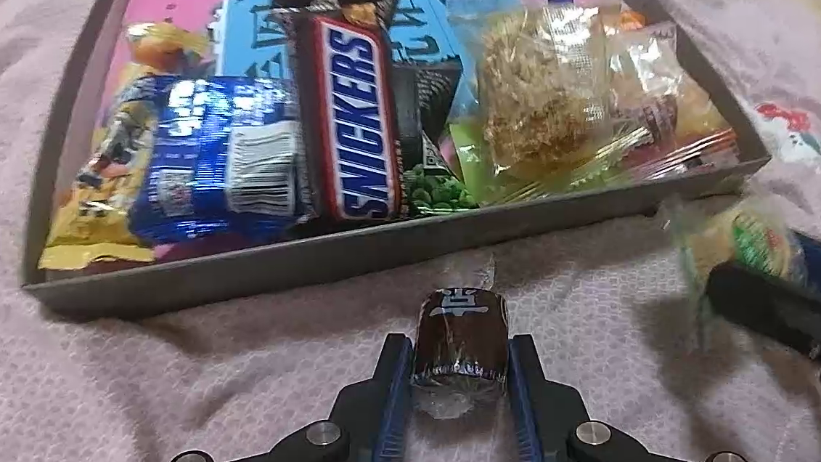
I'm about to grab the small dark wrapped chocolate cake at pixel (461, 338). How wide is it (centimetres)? Around 2.5 cm across.
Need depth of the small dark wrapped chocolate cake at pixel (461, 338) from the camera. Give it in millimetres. The small dark wrapped chocolate cake at pixel (461, 338) sits about 114 mm away.
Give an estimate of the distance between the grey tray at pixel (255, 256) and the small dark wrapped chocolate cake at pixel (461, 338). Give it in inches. Roughly 2.3 in.
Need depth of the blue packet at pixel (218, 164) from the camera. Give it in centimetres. It's roughly 11.8 cm from the lens.
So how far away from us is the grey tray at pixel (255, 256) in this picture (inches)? Maybe 4.2 in.
